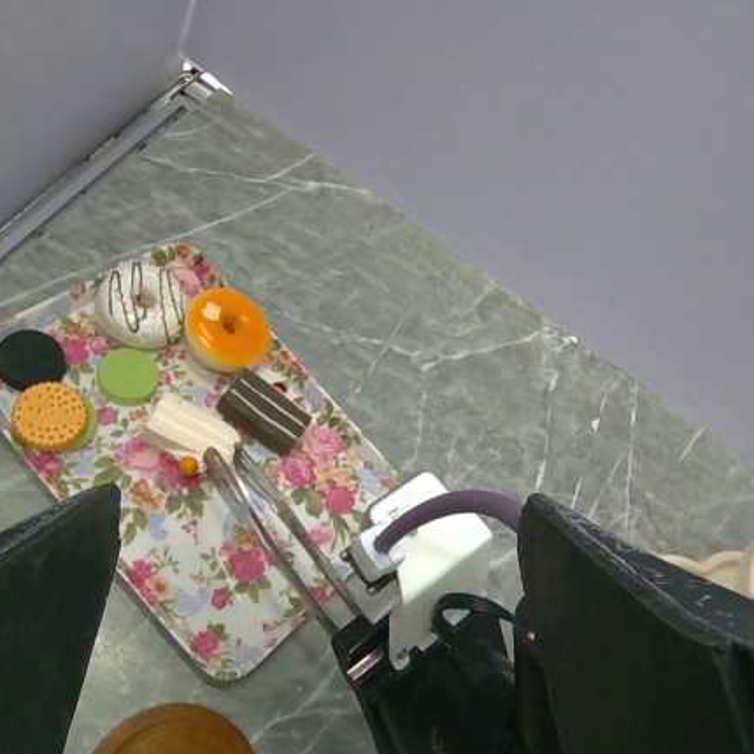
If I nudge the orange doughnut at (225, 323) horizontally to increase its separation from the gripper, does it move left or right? left
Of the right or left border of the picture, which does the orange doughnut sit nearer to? left
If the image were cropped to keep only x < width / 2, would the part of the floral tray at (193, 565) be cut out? no
